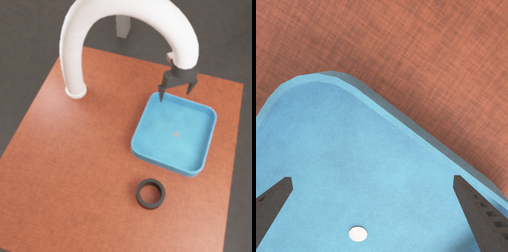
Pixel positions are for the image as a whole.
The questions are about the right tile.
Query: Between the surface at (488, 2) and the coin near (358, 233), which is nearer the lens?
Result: Closer: the surface at (488, 2)
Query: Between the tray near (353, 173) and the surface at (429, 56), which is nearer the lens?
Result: Closer: the surface at (429, 56)
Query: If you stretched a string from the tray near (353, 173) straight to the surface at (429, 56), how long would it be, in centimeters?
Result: Best guess: 14.6 cm.
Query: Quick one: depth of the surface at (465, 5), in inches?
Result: 7.5 in.
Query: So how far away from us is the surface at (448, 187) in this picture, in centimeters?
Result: I'd say 24.1 cm.
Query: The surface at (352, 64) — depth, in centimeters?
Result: The depth is 20.6 cm.
